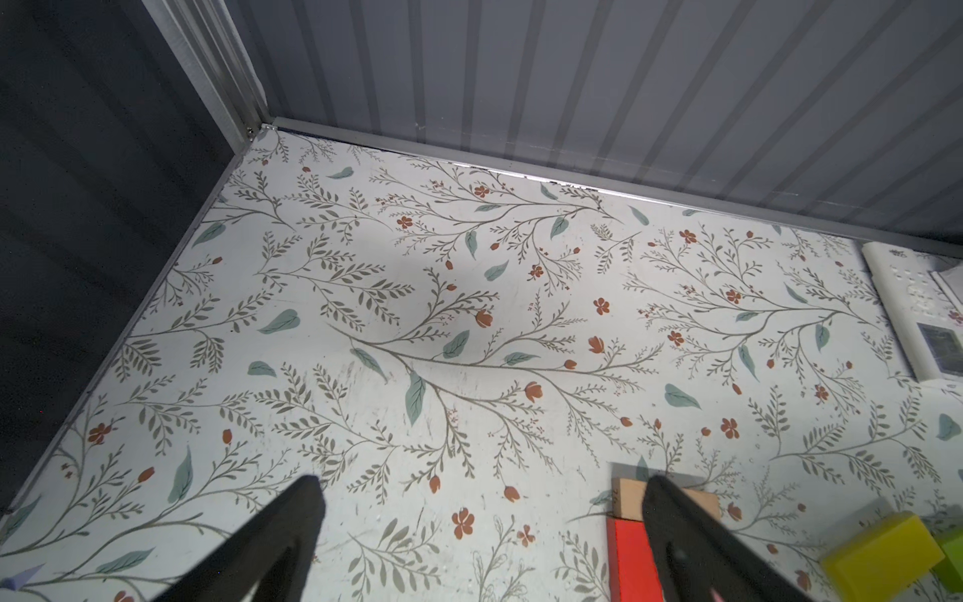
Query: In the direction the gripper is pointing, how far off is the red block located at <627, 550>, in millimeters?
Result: Approximately 70 mm
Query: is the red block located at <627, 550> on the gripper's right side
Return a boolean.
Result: True
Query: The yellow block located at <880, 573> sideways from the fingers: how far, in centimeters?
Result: 28.4 cm to the right
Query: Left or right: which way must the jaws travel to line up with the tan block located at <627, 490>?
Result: Right
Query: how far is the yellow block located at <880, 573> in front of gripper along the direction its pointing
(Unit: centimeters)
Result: Approximately 6.9 cm
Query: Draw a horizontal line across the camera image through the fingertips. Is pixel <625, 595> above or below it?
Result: Below
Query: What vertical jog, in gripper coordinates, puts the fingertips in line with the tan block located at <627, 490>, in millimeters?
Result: 140 mm down
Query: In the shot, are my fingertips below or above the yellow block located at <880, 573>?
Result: Above
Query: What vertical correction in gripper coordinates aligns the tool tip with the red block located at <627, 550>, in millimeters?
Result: 158 mm down
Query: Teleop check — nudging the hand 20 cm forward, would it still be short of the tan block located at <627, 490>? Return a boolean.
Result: False
